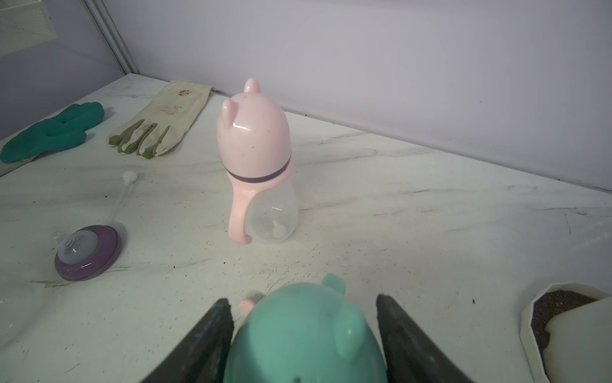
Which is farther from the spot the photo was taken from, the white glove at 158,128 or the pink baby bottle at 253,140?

the white glove

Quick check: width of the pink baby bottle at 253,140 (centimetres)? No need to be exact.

6 centimetres

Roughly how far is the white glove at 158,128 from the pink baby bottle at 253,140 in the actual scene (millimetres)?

386 millimetres

